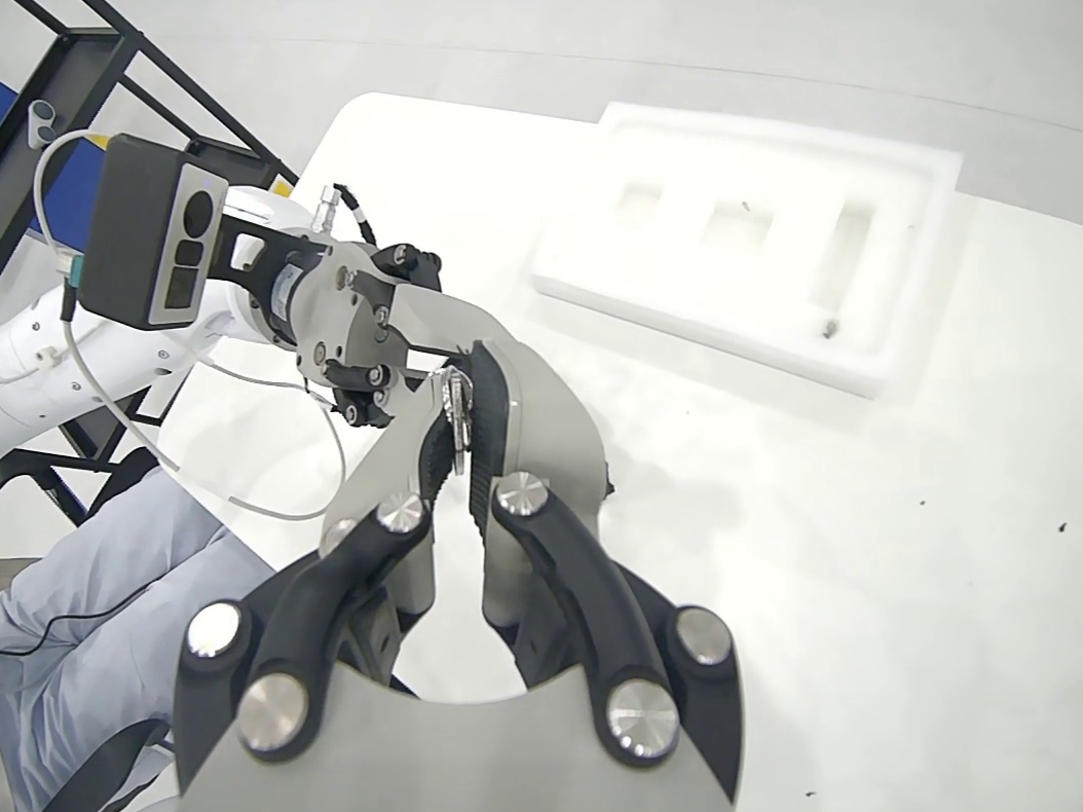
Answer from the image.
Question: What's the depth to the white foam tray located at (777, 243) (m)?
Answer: I'd estimate 0.403 m.

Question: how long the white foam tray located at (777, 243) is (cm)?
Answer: Somewhere around 29.9 cm.

